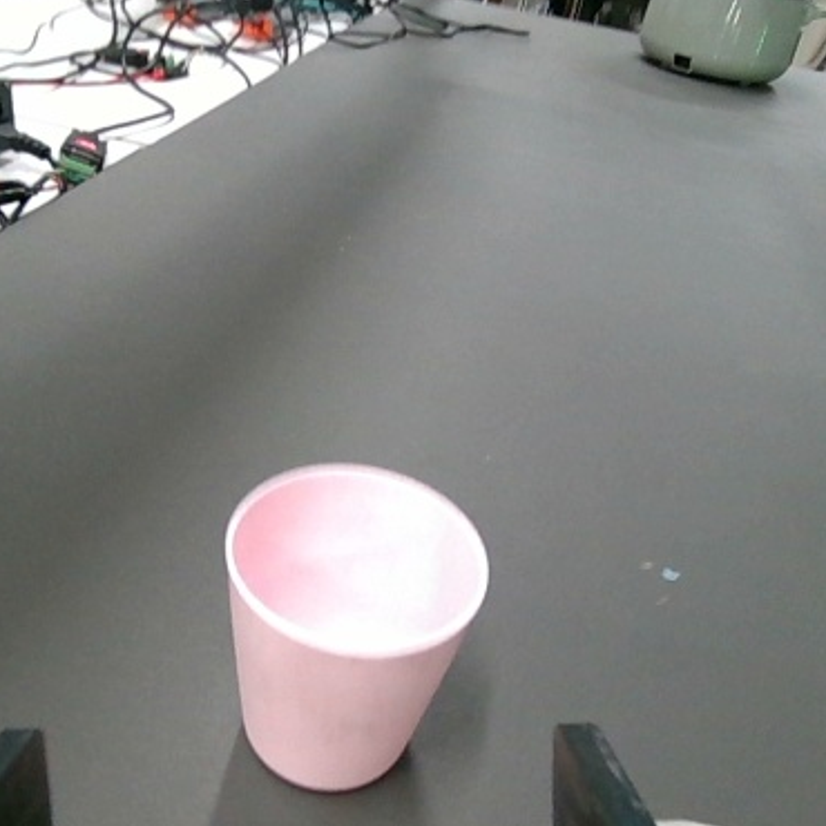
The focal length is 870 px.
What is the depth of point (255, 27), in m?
1.164
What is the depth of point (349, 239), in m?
0.637
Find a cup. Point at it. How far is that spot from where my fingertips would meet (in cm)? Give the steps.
Where the fingertips would meet: at (305, 785), depth ≈ 16.4 cm
Cup: at (356, 565), depth ≈ 29.4 cm
Forward = object depth - fingertip depth = 29.4 - 16.4 = 13.0 cm
Right of the fingertips ≈ 0.9 cm
Down from the fingertips ≈ -2.6 cm
Total distance = √(forward² + right² + down²) = √(13.0² + 0.9² + (-2.6)²) = 13.3 cm
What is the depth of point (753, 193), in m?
0.878
